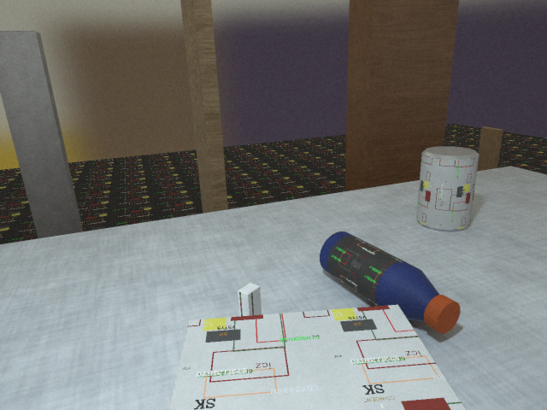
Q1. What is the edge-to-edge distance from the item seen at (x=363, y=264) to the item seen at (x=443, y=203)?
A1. roughly 163 mm

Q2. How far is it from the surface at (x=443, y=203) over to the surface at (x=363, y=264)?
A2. roughly 224 mm

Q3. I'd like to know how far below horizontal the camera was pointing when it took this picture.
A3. roughly 19°

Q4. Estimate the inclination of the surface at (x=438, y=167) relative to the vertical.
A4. roughly 0°

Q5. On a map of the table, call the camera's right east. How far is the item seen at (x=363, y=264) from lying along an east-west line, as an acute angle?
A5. roughly 61°

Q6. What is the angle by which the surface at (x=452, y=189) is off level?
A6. roughly 90°

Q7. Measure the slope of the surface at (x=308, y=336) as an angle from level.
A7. roughly 0°

